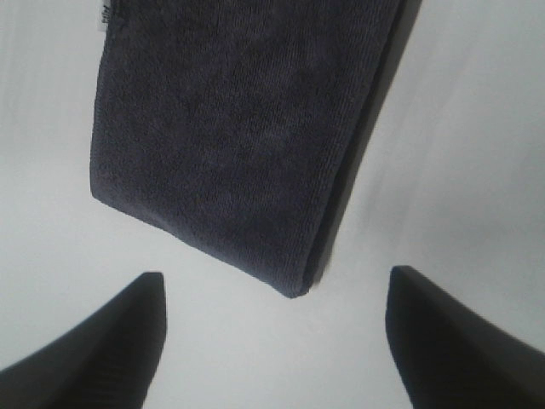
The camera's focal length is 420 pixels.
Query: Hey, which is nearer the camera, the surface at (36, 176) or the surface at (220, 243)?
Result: The surface at (220, 243)
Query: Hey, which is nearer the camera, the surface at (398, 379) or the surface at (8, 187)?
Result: The surface at (398, 379)
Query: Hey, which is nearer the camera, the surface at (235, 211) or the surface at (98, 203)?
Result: The surface at (235, 211)
